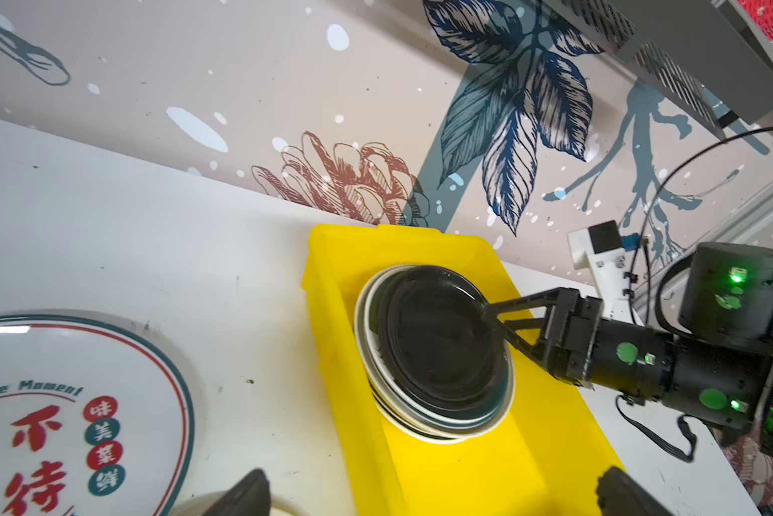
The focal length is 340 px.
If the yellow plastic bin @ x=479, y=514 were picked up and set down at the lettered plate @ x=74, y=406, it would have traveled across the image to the left.
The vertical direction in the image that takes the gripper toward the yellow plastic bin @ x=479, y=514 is down.
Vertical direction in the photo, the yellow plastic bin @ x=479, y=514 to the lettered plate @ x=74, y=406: up.
